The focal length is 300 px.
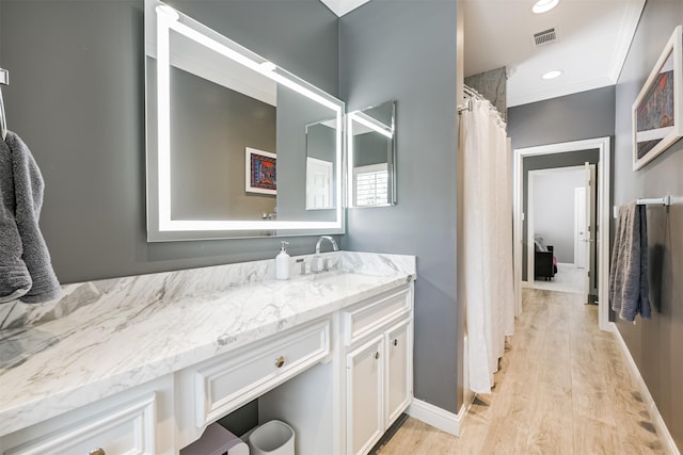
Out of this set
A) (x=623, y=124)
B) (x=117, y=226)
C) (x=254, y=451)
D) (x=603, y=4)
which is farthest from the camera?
(x=623, y=124)

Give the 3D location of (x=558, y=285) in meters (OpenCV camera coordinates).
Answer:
(3.85, 1.02, 5.29)

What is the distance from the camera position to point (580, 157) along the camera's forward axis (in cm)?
495

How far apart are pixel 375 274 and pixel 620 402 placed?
175cm

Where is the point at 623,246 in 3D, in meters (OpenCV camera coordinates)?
(1.69, 0.11, 1.78)

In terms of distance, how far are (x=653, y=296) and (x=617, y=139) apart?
2078 mm

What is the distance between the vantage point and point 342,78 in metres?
2.09

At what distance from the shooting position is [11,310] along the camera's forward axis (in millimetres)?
852

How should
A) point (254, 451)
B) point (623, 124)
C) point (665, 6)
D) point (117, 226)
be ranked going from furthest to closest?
point (623, 124) → point (665, 6) → point (254, 451) → point (117, 226)

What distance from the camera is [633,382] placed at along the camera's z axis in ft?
6.88

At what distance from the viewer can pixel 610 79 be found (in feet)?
10.1

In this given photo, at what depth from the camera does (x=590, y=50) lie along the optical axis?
2586mm

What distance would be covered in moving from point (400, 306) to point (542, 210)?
24.2ft

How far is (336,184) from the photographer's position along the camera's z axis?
2.04 m

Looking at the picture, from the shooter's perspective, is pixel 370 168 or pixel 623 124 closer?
pixel 370 168

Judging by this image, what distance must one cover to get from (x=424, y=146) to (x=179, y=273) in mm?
1405

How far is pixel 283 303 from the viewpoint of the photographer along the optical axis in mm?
1137

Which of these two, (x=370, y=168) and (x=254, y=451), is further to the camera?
(x=370, y=168)

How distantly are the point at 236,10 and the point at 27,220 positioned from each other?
135 centimetres

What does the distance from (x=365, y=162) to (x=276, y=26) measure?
0.92 metres

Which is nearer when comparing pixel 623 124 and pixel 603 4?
pixel 603 4

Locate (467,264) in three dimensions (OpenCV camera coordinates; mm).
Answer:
(737, 218, 1737)

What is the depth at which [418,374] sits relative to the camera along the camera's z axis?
175 centimetres
